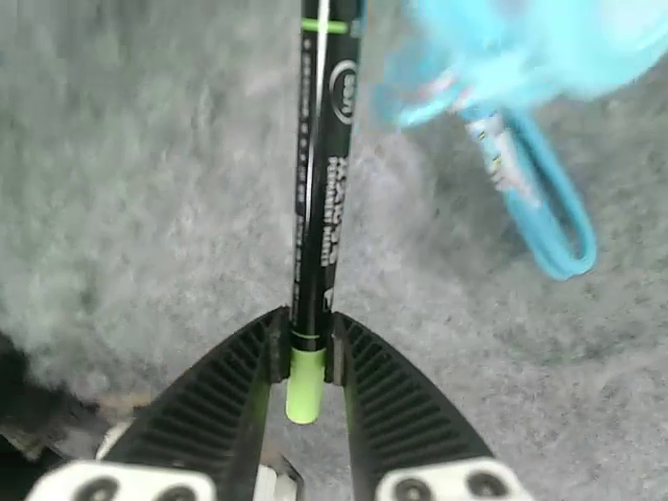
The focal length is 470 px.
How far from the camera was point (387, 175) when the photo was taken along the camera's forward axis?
0.180m

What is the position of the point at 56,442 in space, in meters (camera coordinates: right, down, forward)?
(-0.149, 0.099, 0.244)

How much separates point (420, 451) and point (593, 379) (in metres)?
0.175

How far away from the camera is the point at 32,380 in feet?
0.721

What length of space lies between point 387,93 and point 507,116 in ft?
0.145

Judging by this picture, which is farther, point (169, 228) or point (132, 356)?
point (132, 356)

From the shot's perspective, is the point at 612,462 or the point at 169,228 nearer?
the point at 169,228

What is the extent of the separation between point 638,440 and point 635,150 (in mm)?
155

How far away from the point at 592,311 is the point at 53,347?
0.243 meters

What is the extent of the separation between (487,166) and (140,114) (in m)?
0.129

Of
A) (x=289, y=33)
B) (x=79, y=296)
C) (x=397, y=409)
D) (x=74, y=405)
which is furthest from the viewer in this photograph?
(x=74, y=405)

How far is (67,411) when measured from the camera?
0.761 ft

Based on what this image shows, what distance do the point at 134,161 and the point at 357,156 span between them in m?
0.084

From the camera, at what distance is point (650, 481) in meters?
0.255

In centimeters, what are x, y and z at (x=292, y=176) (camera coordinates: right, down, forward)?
(-2.0, -2.8, 18.0)

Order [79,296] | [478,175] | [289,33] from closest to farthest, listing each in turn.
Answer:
[289,33] → [478,175] → [79,296]

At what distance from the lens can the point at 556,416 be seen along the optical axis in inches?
9.18

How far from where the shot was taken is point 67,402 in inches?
9.01

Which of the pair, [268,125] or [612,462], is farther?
[612,462]

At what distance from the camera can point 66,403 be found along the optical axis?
0.751 feet

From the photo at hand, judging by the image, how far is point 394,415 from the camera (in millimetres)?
93

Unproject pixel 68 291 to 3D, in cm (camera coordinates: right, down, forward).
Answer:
(-11.9, 1.8, 20.4)

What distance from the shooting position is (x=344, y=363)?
0.377 feet
